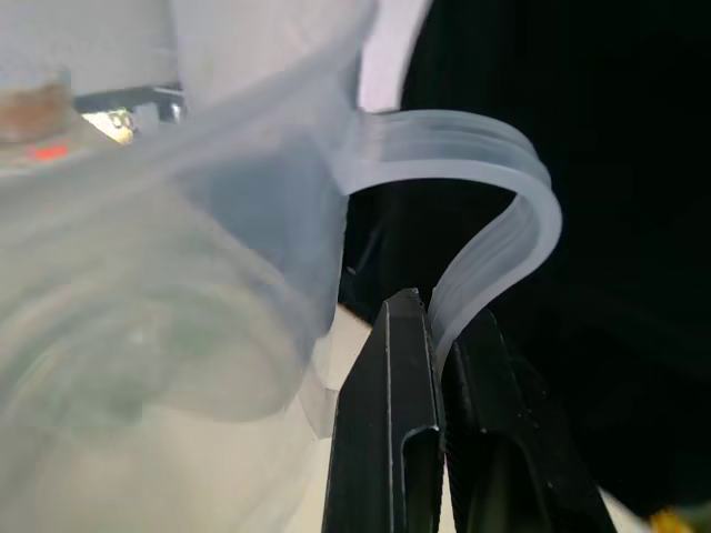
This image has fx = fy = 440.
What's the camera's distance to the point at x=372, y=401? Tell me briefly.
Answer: In this image, the depth of the point at x=372, y=401 is roughly 6 centimetres.
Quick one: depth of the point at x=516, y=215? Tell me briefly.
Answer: From where the picture was taken, the point at x=516, y=215 is about 7 centimetres away.
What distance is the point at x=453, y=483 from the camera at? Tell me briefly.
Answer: The depth of the point at x=453, y=483 is 7 centimetres.
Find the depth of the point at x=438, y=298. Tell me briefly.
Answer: From where the picture was taken, the point at x=438, y=298 is about 8 centimetres away.
